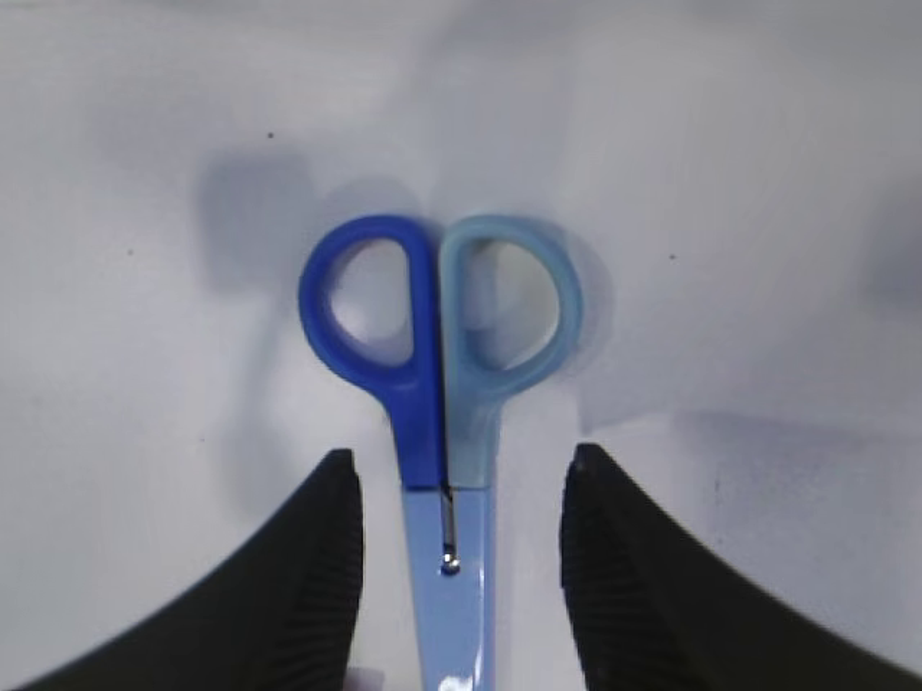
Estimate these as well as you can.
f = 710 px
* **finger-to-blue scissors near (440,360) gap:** 2.4 centimetres.
